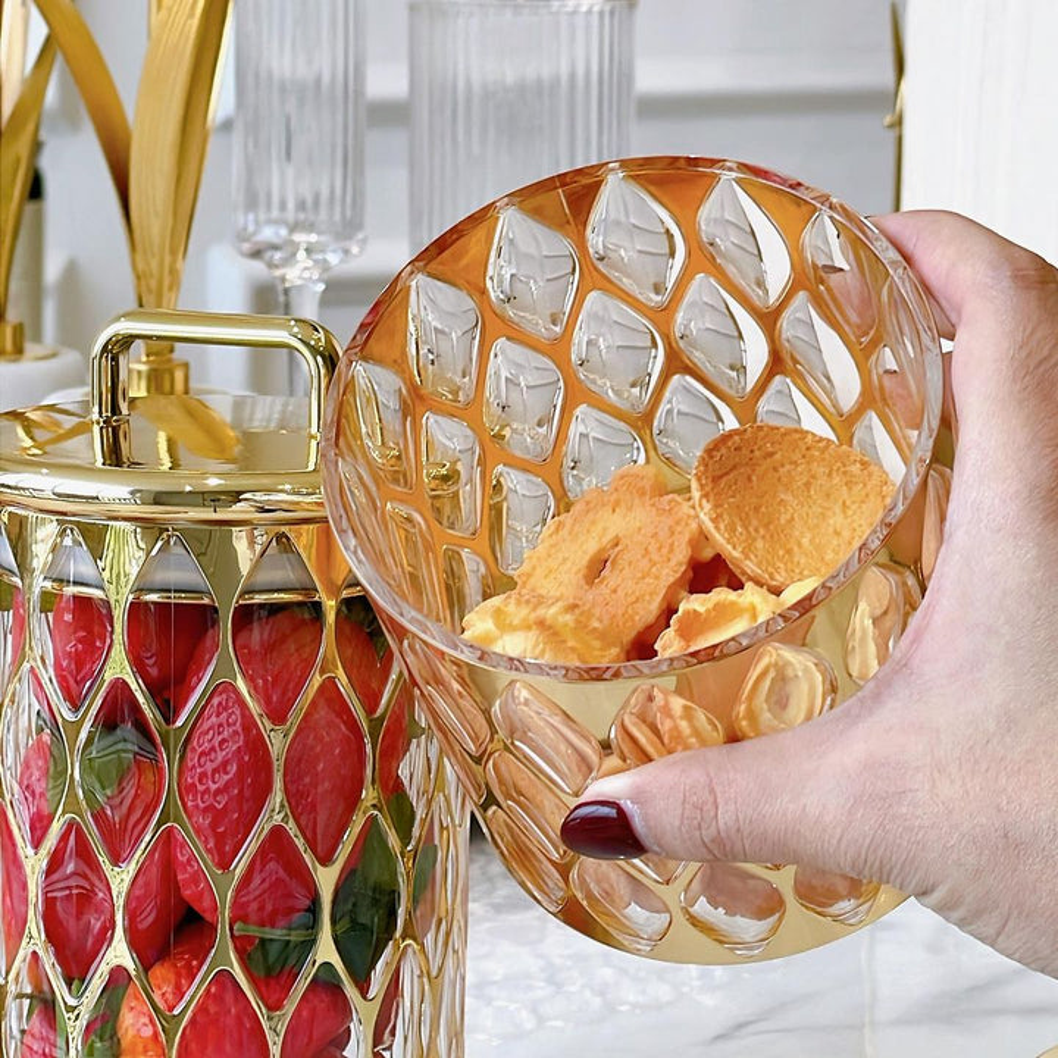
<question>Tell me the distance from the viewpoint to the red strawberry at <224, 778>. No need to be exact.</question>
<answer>The distance between the lens and the red strawberry at <224, 778> is 46 cm.</answer>
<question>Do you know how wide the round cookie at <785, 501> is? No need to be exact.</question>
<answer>From the image, the width of the round cookie at <785, 501> is estimated at 3 cm.</answer>
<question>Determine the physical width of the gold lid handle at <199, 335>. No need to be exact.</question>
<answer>The span of the gold lid handle at <199, 335> from edge to edge is 4 cm.</answer>
